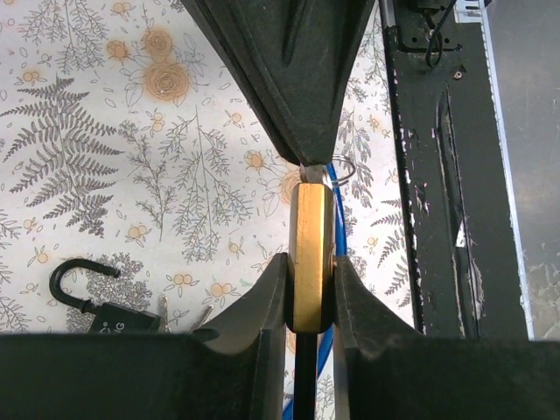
please estimate depth for the surface at <512, 318>
Report lengths in centimetres. Answer in JSON.
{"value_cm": 38.2}
Let me check the distance from the surface at <131, 199> to the surface at <62, 101>. Report lengths in centimetres. Answer in JSON.
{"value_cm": 11.4}
Who's closer to the camera, the surface at <493, 313> or the surface at <290, 260>? Answer in JSON.
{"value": "surface at <290, 260>"}
From this vantage point, how far off is the surface at <486, 279> (centimetres)? Answer in JSON.
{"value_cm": 38.5}
Estimate depth: the surface at <131, 199>. Report lengths in centimetres. Answer in JSON.
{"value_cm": 37.1}
